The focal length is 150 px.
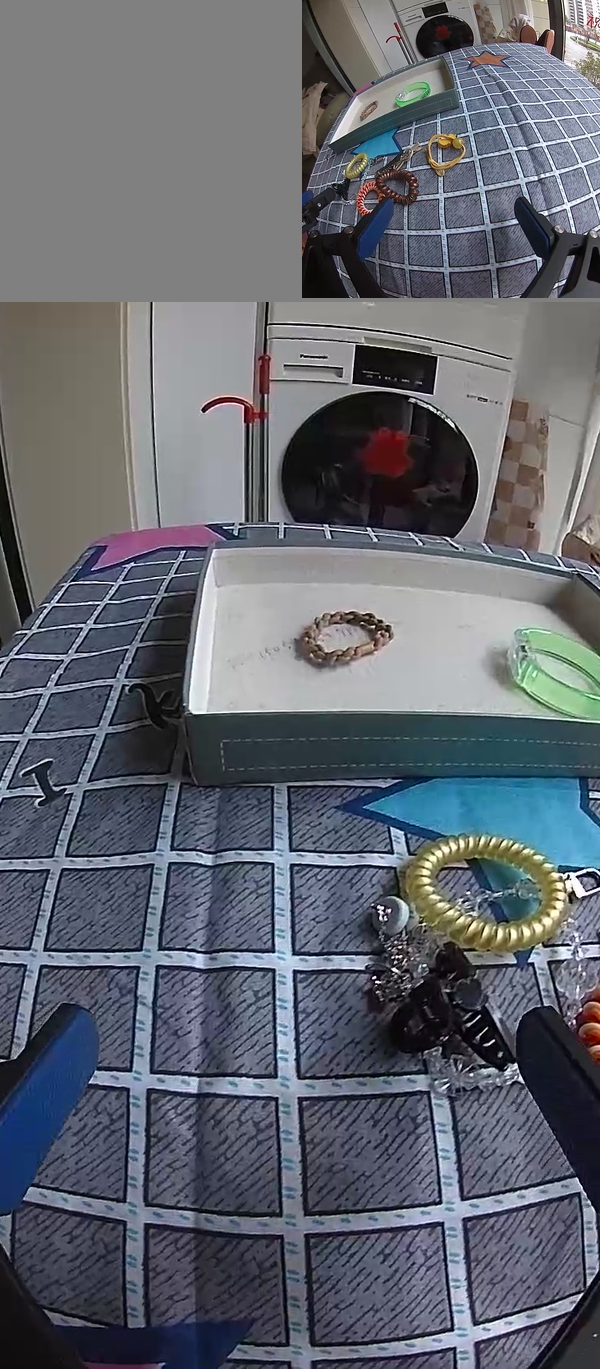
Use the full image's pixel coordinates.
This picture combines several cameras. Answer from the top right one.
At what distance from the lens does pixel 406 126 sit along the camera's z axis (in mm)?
235

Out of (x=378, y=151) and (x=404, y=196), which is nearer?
(x=404, y=196)

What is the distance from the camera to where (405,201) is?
14.5 cm

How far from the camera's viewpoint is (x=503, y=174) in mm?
142

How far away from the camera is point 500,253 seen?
98 millimetres

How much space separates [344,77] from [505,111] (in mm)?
1249

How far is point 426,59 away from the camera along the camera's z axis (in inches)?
17.61

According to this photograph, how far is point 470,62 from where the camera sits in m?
0.337

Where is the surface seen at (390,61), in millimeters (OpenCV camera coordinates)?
(-562, -824, 1087)

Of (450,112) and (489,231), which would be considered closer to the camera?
(489,231)

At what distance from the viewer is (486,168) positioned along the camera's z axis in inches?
5.93

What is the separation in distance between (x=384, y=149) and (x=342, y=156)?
126mm

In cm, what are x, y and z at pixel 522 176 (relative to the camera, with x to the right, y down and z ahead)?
(7.4, 2.8, 13.5)

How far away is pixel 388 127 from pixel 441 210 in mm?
169

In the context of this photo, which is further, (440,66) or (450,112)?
(440,66)

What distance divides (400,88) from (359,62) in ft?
2.816

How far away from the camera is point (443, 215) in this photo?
0.437 feet
